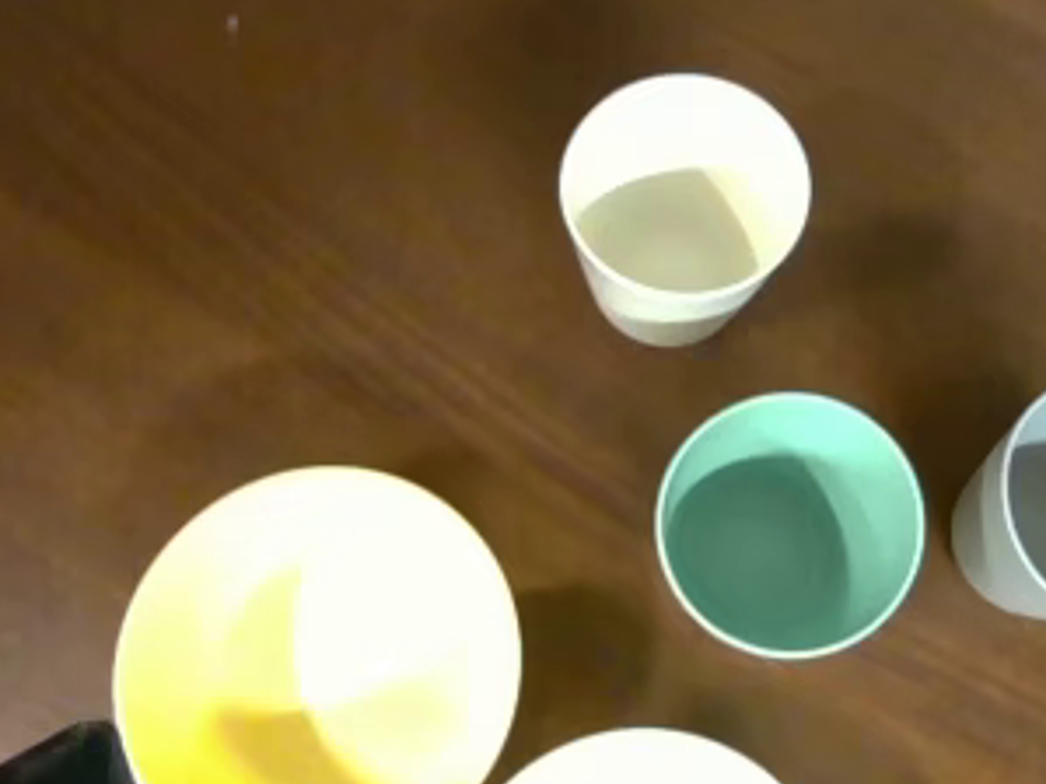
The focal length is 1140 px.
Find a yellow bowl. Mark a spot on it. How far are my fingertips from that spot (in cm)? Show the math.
Where the fingertips would meet: at (683, 780), depth ≈ 9.5 cm
Yellow bowl: at (316, 684), depth ≈ 38.2 cm
Forward = object depth − fingertip depth = 38.2 − 9.5 = 28.7 cm
Right of the fingertips ≈ -12.7 cm
Down from the fingertips ≈ 6.9 cm
Straight-line distance = √(forward² + right² + down²) = √(28.7² + (-12.7)² + 6.9²) = 32.1 cm
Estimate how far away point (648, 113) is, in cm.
37.0
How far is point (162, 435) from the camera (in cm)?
40.3
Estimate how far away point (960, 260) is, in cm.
44.7
